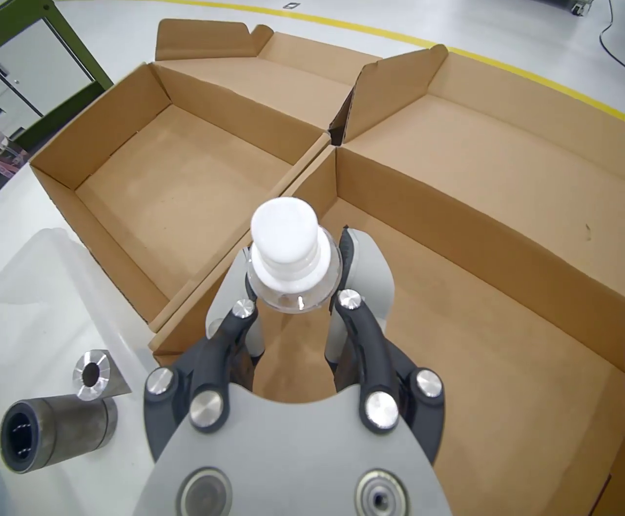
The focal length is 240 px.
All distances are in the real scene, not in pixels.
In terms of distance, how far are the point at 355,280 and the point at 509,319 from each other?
0.173 metres

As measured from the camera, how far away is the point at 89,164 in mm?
327

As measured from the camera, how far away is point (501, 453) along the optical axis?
0.483 ft

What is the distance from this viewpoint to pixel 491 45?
1.310 meters

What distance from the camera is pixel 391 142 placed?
20.0 cm

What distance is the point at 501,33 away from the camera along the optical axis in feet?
4.466

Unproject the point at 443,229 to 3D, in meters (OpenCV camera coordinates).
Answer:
(0.114, -0.014, 0.185)

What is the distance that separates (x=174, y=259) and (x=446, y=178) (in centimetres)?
27.2

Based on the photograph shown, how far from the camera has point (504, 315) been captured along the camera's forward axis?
181 mm

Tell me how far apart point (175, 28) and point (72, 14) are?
17.708 feet

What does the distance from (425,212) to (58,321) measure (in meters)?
0.401

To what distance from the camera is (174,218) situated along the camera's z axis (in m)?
0.278

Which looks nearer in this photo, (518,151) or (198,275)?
(198,275)

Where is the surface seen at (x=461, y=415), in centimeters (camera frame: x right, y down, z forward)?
(11.9, 12.6, 16.1)

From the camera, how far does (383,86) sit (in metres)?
0.202

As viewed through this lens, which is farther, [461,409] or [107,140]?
[107,140]

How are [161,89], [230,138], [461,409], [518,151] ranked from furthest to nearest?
[161,89] → [230,138] → [518,151] → [461,409]

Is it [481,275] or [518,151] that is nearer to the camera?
[481,275]

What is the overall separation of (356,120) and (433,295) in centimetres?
16.3

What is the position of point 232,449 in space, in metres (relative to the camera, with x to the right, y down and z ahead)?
(-0.016, 0.046, 0.050)

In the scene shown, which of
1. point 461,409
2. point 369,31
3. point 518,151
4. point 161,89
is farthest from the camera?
point 369,31

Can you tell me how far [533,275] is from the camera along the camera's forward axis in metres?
0.155

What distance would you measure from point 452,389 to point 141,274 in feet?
1.015
